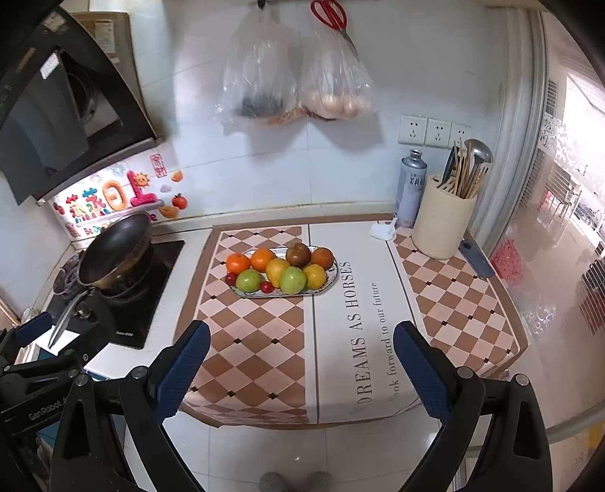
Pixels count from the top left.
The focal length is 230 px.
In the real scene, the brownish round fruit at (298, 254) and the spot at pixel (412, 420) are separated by 41.2 inches, point to point.
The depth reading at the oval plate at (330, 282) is 21.3 inches.
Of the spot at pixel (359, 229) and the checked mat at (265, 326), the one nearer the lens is the checked mat at (265, 326).
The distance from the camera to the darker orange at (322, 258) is 21.7 inches.
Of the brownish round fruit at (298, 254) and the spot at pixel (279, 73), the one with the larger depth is the brownish round fruit at (298, 254).
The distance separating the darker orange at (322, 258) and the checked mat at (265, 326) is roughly 8.1 inches.
